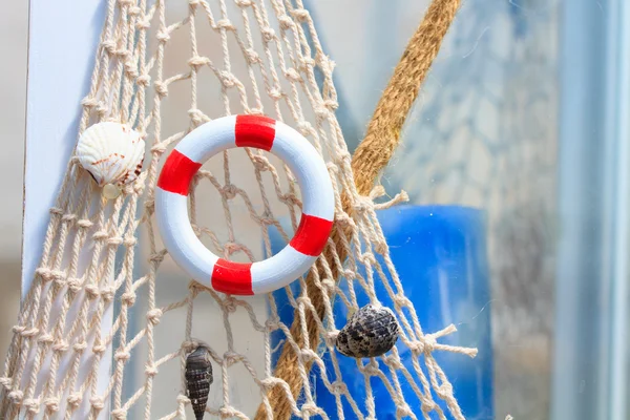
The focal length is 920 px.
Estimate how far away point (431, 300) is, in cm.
53.6
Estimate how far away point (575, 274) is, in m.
0.572
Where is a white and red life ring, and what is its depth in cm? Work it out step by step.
Pixel: (181, 218)
Endpoints: (187, 137), (302, 273)
Apparent span = sqrt((302 - 187)**2 + (273 - 137)**2) = 178 px
True span ~ 9.0 cm
Depth = focal length * true span / apparent span = 920 * 9.0 / 178 = 46.5 cm
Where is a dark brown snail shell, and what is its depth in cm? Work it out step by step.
Pixel: (369, 332)
Endpoints: (337, 349), (395, 317)
Apparent span = sqrt((395 - 337)**2 + (349 - 317)**2) = 66 px
True span ~ 3.3 cm
Depth = focal length * true span / apparent span = 920 * 3.3 / 66 = 46.0 cm
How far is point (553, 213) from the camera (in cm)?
57.5
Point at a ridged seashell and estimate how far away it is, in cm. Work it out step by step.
Pixel: (111, 152)
Endpoints: (80, 138), (141, 168)
Apparent span = sqrt((141 - 80)**2 + (168 - 138)**2) = 68 px
True span ~ 3.4 cm
Depth = focal length * true span / apparent span = 920 * 3.4 / 68 = 46.0 cm
